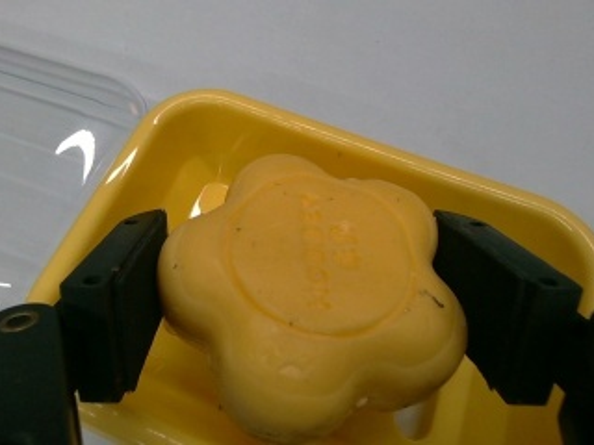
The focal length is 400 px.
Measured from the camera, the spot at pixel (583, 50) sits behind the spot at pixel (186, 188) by 2 inches.
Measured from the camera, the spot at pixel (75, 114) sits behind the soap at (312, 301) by 3 inches.
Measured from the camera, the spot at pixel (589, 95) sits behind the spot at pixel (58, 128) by 1 inch.
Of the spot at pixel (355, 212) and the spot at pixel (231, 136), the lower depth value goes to the spot at pixel (355, 212).
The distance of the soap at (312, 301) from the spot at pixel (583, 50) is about 8 inches.
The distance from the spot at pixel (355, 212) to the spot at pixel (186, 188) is 3 inches.
